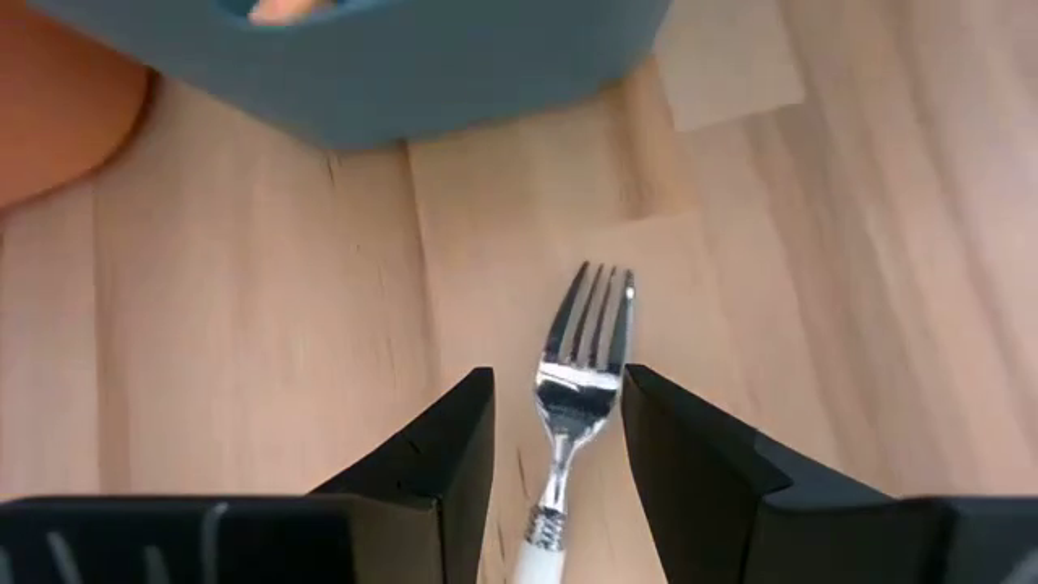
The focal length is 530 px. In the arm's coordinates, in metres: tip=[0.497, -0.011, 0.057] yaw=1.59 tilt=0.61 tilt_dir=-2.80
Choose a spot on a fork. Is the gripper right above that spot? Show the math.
Fork: pixel (579, 360)
Going straight down, the gripper lands at: (583, 390)
Offset right in the picture ≈ -0.001 m
Offset up in the picture ≈ 0.008 m
Picture right, in the arm's axes = (cos(yaw), sin(yaw)) = (cos(1.59), sin(1.59)) = (-0.019, 1.000)
Picture up, in the arm's axes = (-sin(yaw), cos(yaw)) = (-1.000, -0.019)
Move = offset right × picture right + offset up × picture up = -0.001 × (-0.019, 1.000) + 0.008 × (-1.000, -0.019) = (-0.008, -0.001) m
New position = tip + move = (0.497, -0.011) + (-0.008, -0.001) = (0.489, -0.012) m
Length of the move = √((-0.008)² + (-0.001)²) = 0.008 m
Lined up (within 0.02 m)? 0.008 < 0.02, so yes
